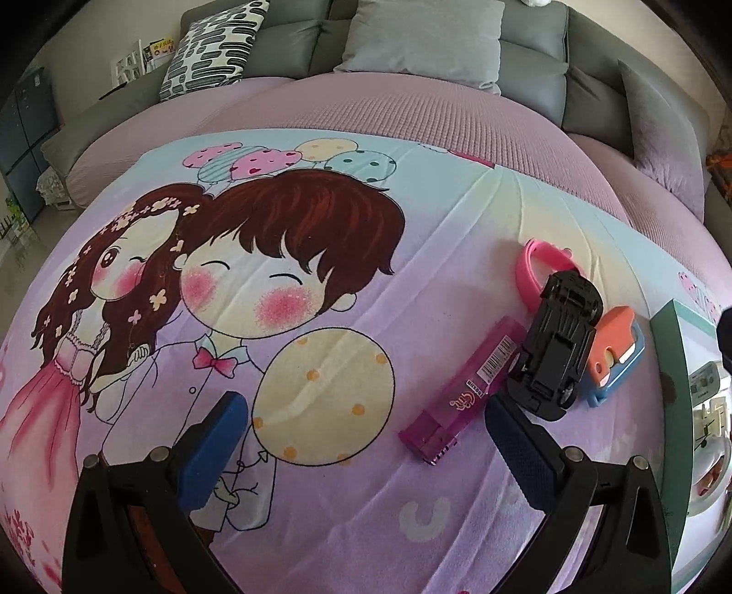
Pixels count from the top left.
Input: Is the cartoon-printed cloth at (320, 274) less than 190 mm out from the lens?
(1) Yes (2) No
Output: 1
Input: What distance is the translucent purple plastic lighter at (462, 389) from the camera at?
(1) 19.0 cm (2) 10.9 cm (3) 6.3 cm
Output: 2
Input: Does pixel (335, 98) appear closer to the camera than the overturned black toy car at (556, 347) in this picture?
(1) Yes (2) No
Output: 2
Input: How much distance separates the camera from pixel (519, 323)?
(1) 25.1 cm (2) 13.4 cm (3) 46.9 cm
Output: 2
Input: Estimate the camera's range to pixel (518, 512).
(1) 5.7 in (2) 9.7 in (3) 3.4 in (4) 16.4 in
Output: 3
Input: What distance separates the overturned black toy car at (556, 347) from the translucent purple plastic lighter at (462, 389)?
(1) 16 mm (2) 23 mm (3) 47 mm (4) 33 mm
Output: 3
